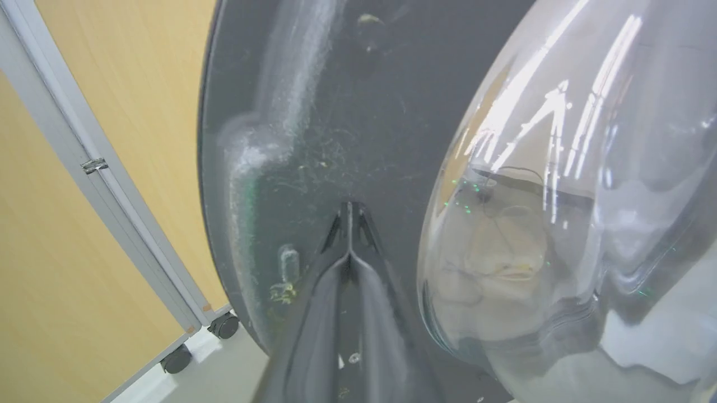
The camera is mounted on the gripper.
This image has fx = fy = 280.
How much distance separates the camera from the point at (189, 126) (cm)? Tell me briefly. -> Estimated at 55.2 centimetres.
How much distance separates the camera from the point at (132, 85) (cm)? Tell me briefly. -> Estimated at 47.7 centimetres.
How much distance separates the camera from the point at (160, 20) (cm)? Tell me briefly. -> Estimated at 46.3 centimetres.
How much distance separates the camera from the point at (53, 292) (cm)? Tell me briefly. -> Estimated at 51.3 centimetres.
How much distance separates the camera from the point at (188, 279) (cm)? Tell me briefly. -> Estimated at 68.6 centimetres.
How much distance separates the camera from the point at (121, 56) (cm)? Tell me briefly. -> Estimated at 45.1 centimetres.
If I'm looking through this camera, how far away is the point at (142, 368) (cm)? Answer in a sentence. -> I'd say 68.7 centimetres.
